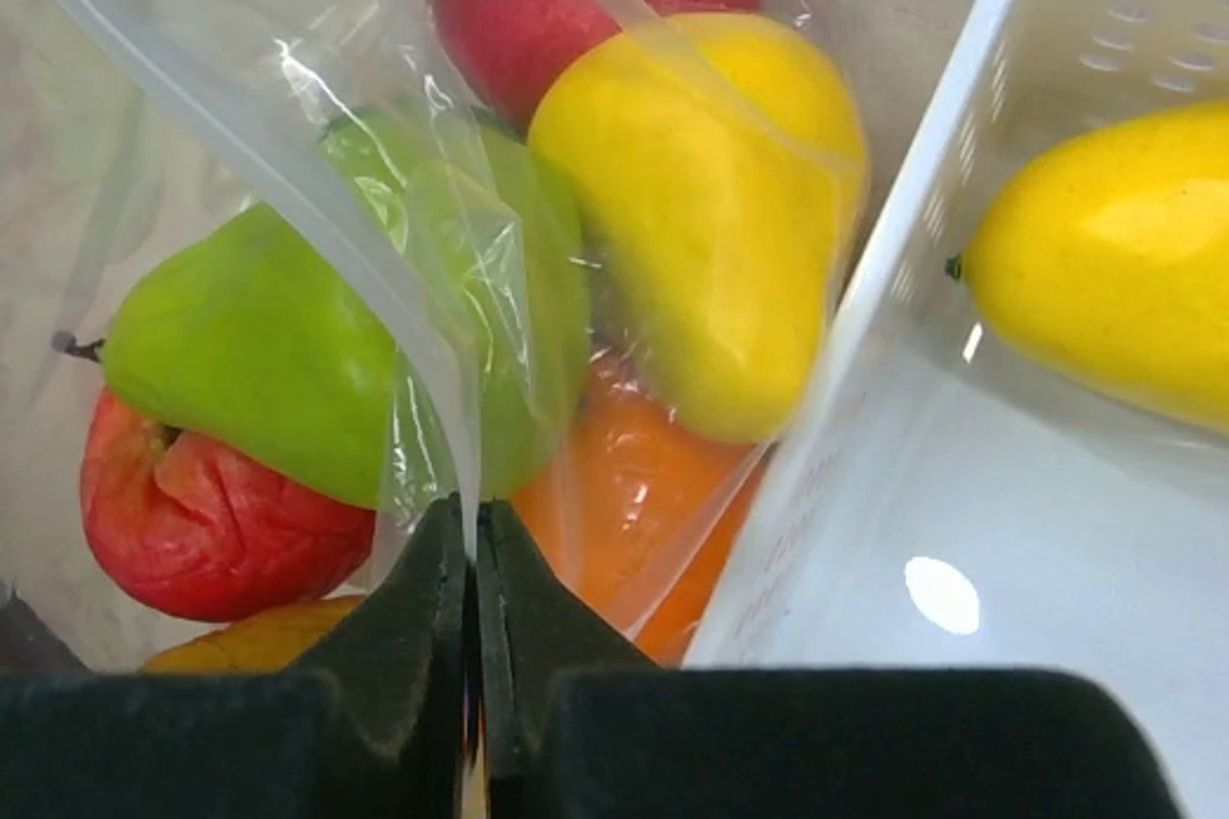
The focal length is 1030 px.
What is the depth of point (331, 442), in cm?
18.1
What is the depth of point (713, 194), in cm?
19.4
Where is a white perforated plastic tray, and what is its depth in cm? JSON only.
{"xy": [999, 522], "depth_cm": 24.6}
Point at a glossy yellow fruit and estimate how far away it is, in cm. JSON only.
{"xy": [1213, 263], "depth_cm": 18.5}
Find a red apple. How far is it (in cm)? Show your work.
Pixel: (220, 541)
Edges: (81, 478), (329, 589)
Apparent size = sqrt((329 - 81)**2 + (589 - 478)**2) = 272 px
True size ~ 5.7 cm
Depth = focal length * true size / apparent size = 1030 * 5.7 / 272 = 21.6 cm
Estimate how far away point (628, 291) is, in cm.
20.4
